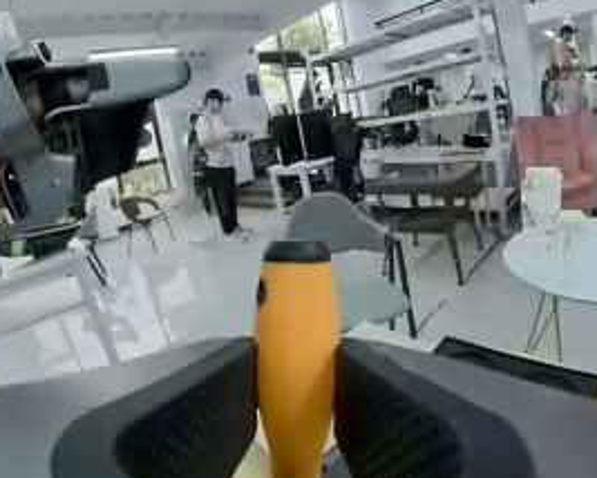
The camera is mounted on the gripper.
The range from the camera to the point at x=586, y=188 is 196 cm.
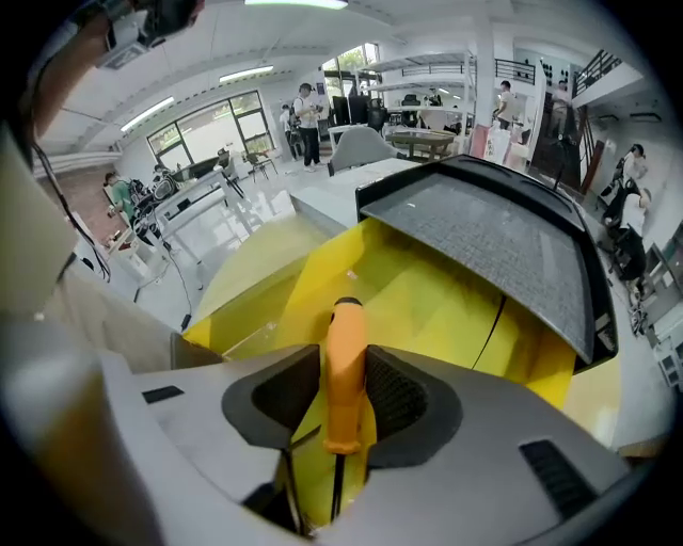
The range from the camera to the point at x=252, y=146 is 437 cm.
